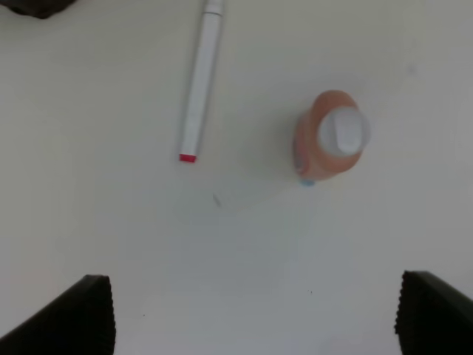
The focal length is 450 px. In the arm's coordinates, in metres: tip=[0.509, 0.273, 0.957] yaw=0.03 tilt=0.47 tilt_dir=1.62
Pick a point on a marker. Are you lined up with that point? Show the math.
Marker: at (199, 92)
Going straight down, the gripper lands at: (247, 238)
Offset right in the picture ≈ -0.037 m
Offset up in the picture ≈ 0.114 m
Picture right, in the arm's axes = (cos(yaw), sin(yaw)) = (cos(0.03), sin(0.03)) = (1.000, 0.030)
Picture up, in the arm's axes = (-sin(yaw), cos(yaw)) = (-0.030, 1.000)
Move = offset right × picture right + offset up × picture up = -0.037 × (1.000, 0.030) + 0.114 × (-0.030, 1.000) = (-0.040, 0.113) m
Target = tip + move = (0.509, 0.273) + (-0.040, 0.113) = (0.469, 0.386) m
Distance to move = √((-0.040)² + 0.113²) = 0.120 m
Lined up (within 0.02 m)? 0.120 ≥ 0.02, so no
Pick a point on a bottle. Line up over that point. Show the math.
Bottle: at (332, 133)
Going straight down, the gripper lands at: (247, 238)
Offset right in the picture ≈ 0.047 m
Offset up in the picture ≈ 0.064 m
Picture right, in the arm's axes = (cos(yaw), sin(yaw)) = (cos(0.03), sin(0.03)) = (1.000, 0.030)
Picture up, in the arm's axes = (-sin(yaw), cos(yaw)) = (-0.030, 1.000)
Move = offset right × picture right + offset up × picture up = 0.047 × (1.000, 0.030) + 0.064 × (-0.030, 1.000) = (0.045, 0.065) m
Target = tip + move = (0.509, 0.273) + (0.045, 0.065) = (0.554, 0.338) m
Distance to move = √(0.045² + 0.065²) = 0.079 m
Lined up already (within 0.02 m)? 0.079 ≥ 0.02, so no
